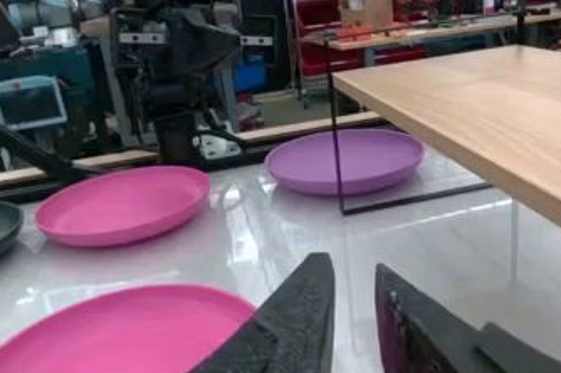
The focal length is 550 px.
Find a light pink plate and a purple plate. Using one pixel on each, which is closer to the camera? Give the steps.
Light pink plate: pixel (113, 210), depth ≈ 60.5 cm
Purple plate: pixel (382, 153), depth ≈ 67.3 cm
Comparison: 60.5 < 67.3
Closer to the camera: light pink plate
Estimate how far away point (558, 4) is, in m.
3.26
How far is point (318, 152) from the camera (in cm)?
69.2
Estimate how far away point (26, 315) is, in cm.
43.9
